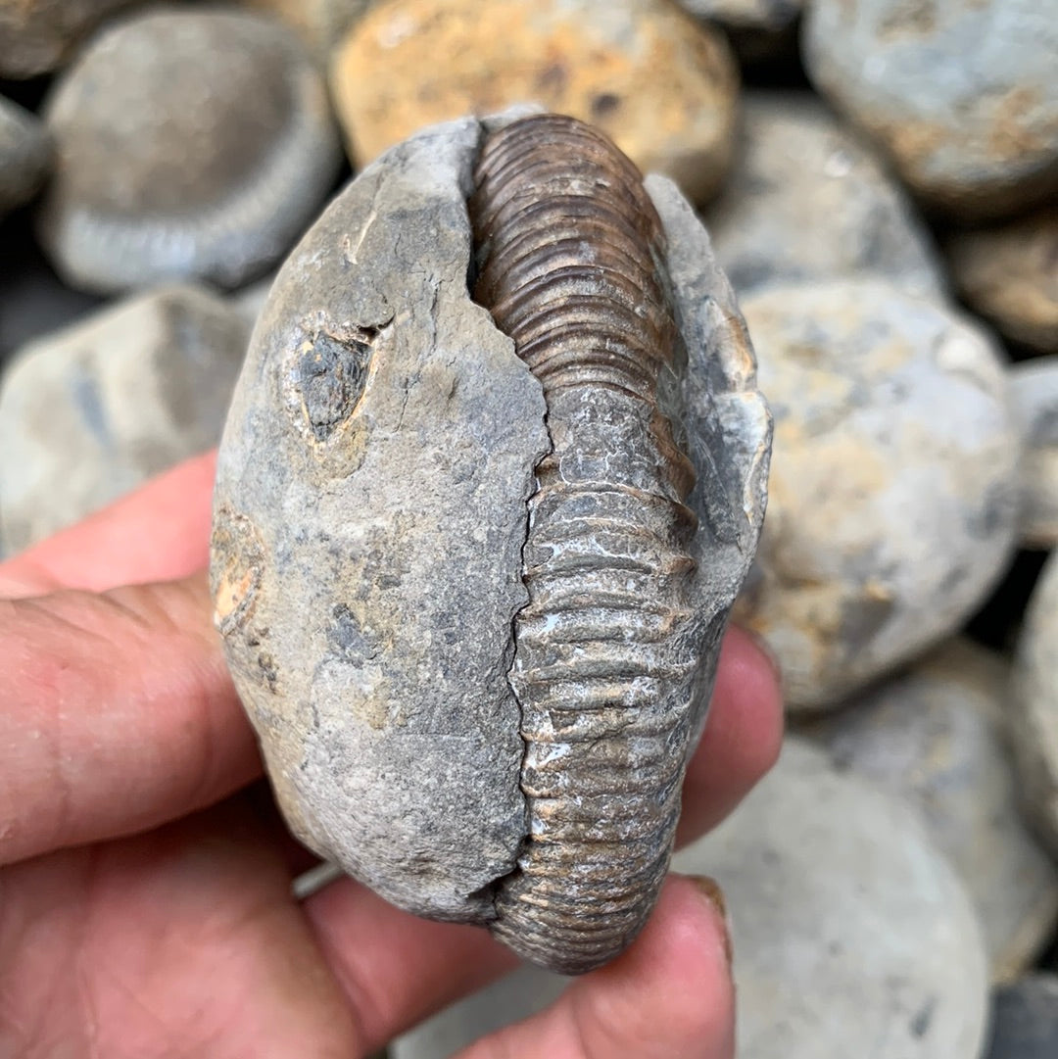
Who's farther from the camera here, the stone pebble at pixel (874, 480) or the ridged shell segment? The stone pebble
Does the ridged shell segment fit in 0.03 m of space side to side? Answer yes or no. Yes
How much does the ridged shell segment measure along its longest side? 0.073 m
